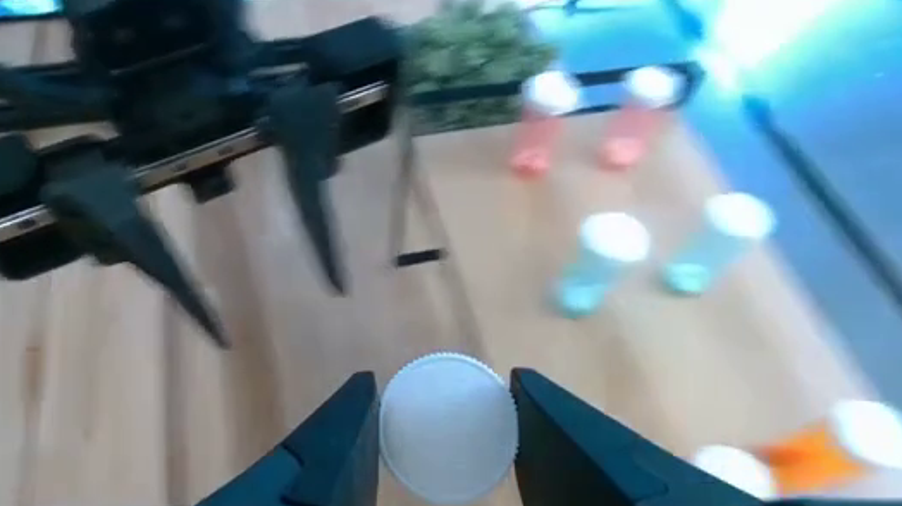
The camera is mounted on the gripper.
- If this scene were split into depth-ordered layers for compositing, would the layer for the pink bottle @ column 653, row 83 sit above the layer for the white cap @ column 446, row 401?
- no
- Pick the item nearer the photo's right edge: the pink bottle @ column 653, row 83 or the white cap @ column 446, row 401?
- the pink bottle
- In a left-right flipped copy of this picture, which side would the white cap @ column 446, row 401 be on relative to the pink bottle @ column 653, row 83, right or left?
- right
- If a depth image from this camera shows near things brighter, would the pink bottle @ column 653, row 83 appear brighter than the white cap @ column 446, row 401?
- no
